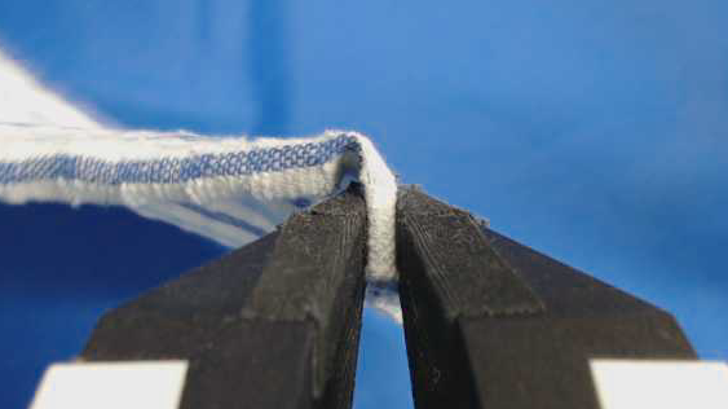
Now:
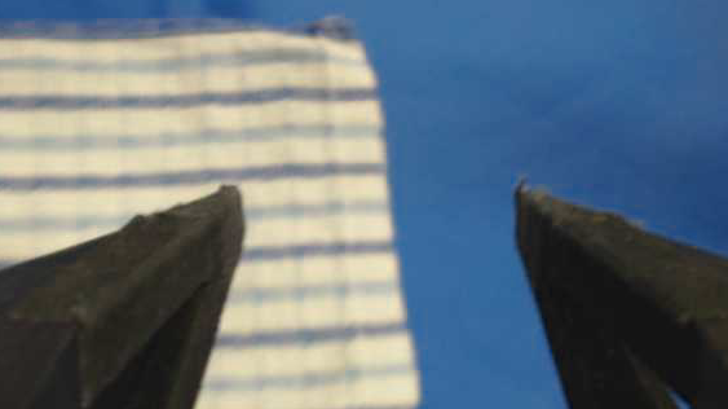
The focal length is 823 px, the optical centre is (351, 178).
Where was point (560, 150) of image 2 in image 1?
[544, 187]
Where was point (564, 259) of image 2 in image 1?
on the gripper
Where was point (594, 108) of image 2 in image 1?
[577, 151]
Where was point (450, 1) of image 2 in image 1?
[456, 43]
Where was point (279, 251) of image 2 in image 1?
hidden
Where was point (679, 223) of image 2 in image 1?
[644, 261]
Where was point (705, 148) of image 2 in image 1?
[673, 195]
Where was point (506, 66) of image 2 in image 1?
[501, 107]
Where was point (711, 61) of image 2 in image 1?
[685, 116]
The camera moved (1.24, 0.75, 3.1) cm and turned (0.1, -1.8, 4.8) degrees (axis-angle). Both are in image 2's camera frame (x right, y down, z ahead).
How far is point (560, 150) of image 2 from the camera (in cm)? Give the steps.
In image 1: (544, 187)
Lens distortion: small
Without the rotation = (544, 187) rotated by (-0.1, 1.8, -4.8) degrees = (572, 171)
Disparity in y = 171 − 150 = 21 px
Pixels from centre = 171 − 178 = -7 px
Depth = (focal length × move down − pixels from centre × move ahead) / disparity = (823 × 0.75 − (-7) × 3.1) / 21 = (617.25 − (-21.7)) / 21 = 638.95 / 21 = 30.4 cm
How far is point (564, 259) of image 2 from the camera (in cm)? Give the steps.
In image 1: it moves with the camera, so can't triangulate
Estimated depth ≈ 12.7 cm
